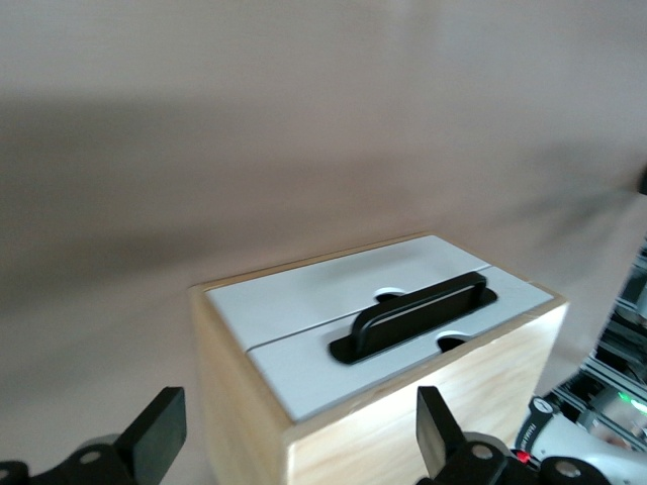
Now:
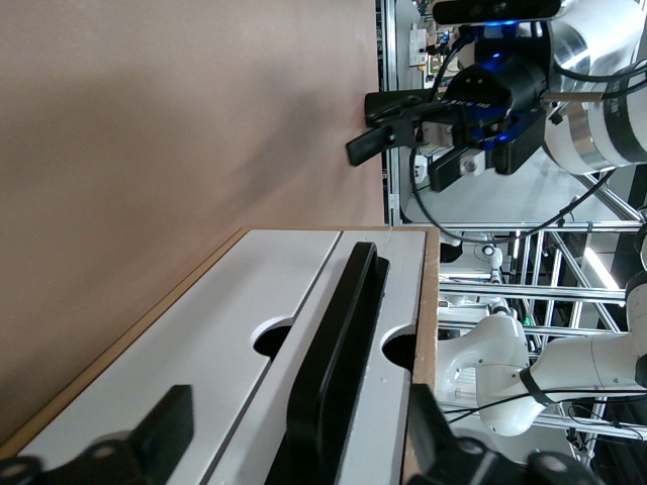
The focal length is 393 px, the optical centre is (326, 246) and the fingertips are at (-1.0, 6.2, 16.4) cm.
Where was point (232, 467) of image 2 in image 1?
[324, 330]
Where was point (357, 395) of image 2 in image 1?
[399, 343]
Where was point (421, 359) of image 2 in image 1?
[454, 351]
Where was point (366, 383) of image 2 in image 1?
[411, 343]
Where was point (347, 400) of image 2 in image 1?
[392, 340]
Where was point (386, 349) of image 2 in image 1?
[443, 339]
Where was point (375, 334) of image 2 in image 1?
[442, 328]
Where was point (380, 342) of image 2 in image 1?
[440, 333]
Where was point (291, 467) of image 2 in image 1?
[347, 345]
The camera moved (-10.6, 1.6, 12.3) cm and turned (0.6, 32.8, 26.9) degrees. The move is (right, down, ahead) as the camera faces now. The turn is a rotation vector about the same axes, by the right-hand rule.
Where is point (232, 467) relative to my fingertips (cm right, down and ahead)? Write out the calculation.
Match in image 1: (324, 330)
Lens distortion: small
Corrected for the turn = (324, 330) rotated by (-0.6, -32.8, -26.9) degrees = (130, 396)
Parallax in x = 130 - 232 = -102 px
Pixels from centre = 130 - 326 = -196 px
Depth = (focal length × move right - pixels from centre × move ahead) / parallax = (393 × (-10.6) - (-196) × 12.3) / (-102) = (-4165.8 - (-2410.8)) / (-102) = -1755 / (-102) = 17.2 cm
Right of the camera = (x - centre x) × depth / focal length = (232 - 326) × 17.2 / 393 = -4.1 cm
Down from the camera = (y - centre y) × depth / focal length = (467 - 246) × 17.2 / 393 = 9.7 cm
From the fingertips = (right, down, depth) - fingertips = (-4.1, 9.7, 17.2) - (-1.0, 6.2, 16.4) = (-3.1, 3.5, 0.8) cm
Between the fingers? no
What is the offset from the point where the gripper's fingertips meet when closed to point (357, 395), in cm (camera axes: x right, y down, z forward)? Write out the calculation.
Match in image 1: (399, 343)
Lens distortion: small
Corrected for the turn = (399, 343) rotated by (-0.6, -32.8, -26.9) degrees = (214, 359)
Parallax in x = 214 - 357 = -143 px
Pixels from centre = 214 - 326 = -112 px
Depth = (focal length × move right - pixels from centre × move ahead) / parallax = (393 × (-10.6) - (-112) × 12.3) / (-143) = (-4165.8 - (-1377.6)) / (-143) = -2788.2 / (-143) = 19.5 cm
Right of the camera = (x - centre x) × depth / focal length = (357 - 326) × 19.5 / 393 = 1.5 cm
Down from the camera = (y - centre y) × depth / focal length = (395 - 246) × 19.5 / 393 = 7.4 cm
From the fingertips = (right, down, depth) - fingertips = (1.5, 7.4, 19.5) - (-1.0, 6.2, 16.4) = (2.5, 1.2, 3.1) cm
Between the fingers? no
